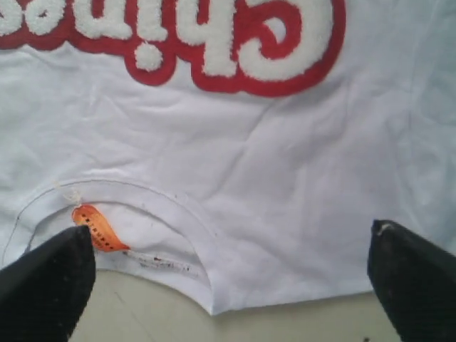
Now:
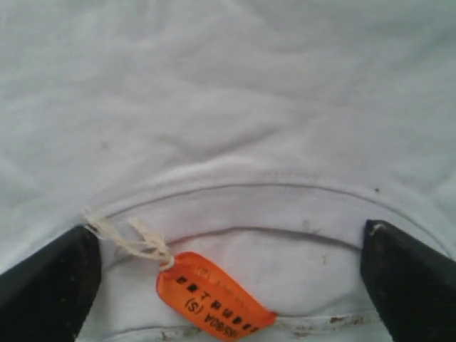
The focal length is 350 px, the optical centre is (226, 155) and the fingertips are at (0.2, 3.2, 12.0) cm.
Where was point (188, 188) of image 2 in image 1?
[97, 179]
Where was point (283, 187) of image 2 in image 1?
[135, 186]
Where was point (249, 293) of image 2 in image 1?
[114, 232]
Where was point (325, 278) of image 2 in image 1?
[151, 234]
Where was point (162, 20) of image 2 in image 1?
[94, 110]
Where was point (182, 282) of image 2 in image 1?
[83, 216]
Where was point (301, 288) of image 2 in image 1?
[139, 236]
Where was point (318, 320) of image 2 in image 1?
[148, 257]
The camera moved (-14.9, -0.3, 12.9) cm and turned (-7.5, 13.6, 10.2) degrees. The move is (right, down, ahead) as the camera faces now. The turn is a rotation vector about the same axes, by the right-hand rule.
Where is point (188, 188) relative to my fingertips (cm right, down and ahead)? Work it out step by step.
In image 1: (97, 179)
Lens distortion: small
Corrected for the turn = (97, 179) rotated by (7.5, -13.6, -10.2) degrees = (-4, 167)
Shift in x = -4 - 188 = -192 px
Pixels from centre = -4 - 226 = -230 px
Depth = (focal length × move right - pixels from centre × move ahead) / shift = (350 × (-14.9) - (-230) × 12.9) / (-192) = (-5215 - (-2967)) / (-192) = -2248 / (-192) = 11.7 cm
Right of the camera = (x - centre x) × depth / focal length = (188 - 226) × 11.7 / 350 = -1.3 cm
Down from the camera = (y - centre y) × depth / focal length = (188 - 155) × 11.7 / 350 = 1.1 cm
Offset = (right, down, depth) - fingertips = (-1.3, 1.1, 11.7) - (0.2, 3.2, 12.0) = (-1.5, -2.1, -0.3) cm
Would closing now pinch that exact spot? no
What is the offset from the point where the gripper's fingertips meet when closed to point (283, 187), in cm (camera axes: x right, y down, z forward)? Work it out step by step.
In image 1: (135, 186)
Lens distortion: small
Corrected for the turn = (135, 186) rotated by (7.5, -13.6, -10.2) degrees = (43, 166)
Shift in x = 43 - 283 = -240 px
Pixels from centre = 43 - 226 = -183 px
Depth = (focal length × move right - pixels from centre × move ahead) / shift = (350 × (-14.9) - (-183) × 12.9) / (-240) = (-5215 - (-2360.7)) / (-240) = -2854.3 / (-240) = 11.9 cm
Right of the camera = (x - centre x) × depth / focal length = (283 - 226) × 11.9 / 350 = 1.9 cm
Down from the camera = (y - centre y) × depth / focal length = (187 - 155) × 11.9 / 350 = 1.1 cm
Offset = (right, down, depth) - fingertips = (1.9, 1.1, 11.9) - (0.2, 3.2, 12.0) = (1.7, -2.1, -0.1) cm
Would closing now pinch that exact spot? no
